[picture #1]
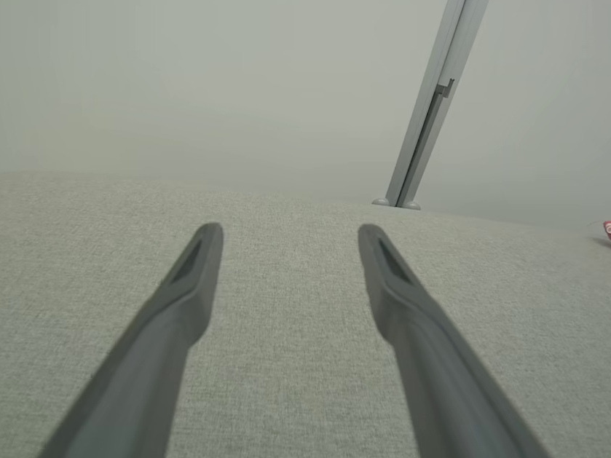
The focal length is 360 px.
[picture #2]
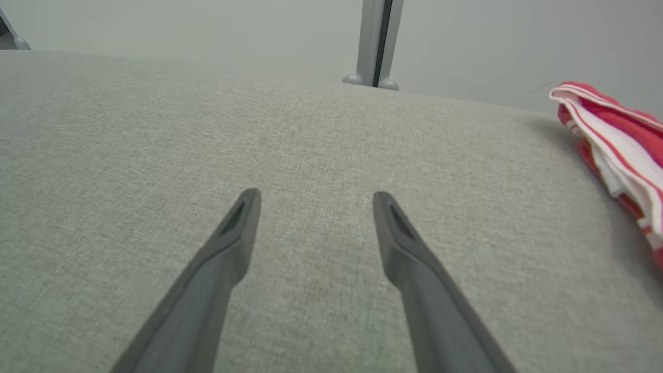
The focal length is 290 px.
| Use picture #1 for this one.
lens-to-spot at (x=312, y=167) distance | 739 mm |
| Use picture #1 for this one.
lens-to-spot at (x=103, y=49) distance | 609 mm |
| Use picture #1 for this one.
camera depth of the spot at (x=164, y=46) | 610 mm |
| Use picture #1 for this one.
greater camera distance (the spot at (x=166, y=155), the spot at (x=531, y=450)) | the spot at (x=166, y=155) |
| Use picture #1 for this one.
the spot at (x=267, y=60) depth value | 627 mm |
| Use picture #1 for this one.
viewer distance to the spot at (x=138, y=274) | 279 mm |
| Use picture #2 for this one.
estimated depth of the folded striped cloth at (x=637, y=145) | 178 mm |
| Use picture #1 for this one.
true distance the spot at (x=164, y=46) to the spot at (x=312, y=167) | 354 mm |
